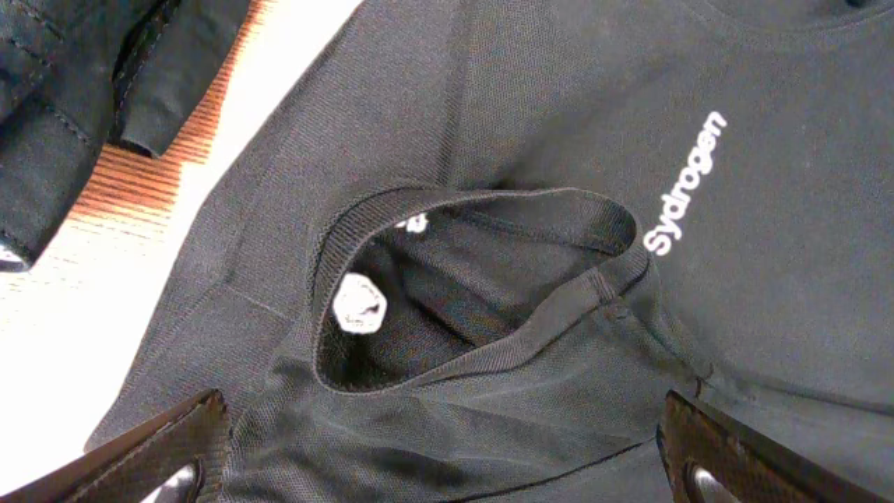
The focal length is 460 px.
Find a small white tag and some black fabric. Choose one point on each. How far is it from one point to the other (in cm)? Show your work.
Small white tag: pixel (361, 302), depth ≈ 13.6 cm
Black fabric: pixel (109, 63), depth ≈ 13.1 cm
Offset in the image plane ≈ 10.1 cm
Depth offset = 13.6 - 13.1 = 0.5 cm
Straight-line distance = sqrt(offset in the image plane^2 + depth offset^2) = sqrt(10.1^2 + 0.5^2) = 10.1 cm
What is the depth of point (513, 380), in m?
0.142
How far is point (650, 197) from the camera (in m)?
0.186
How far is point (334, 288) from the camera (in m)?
0.117
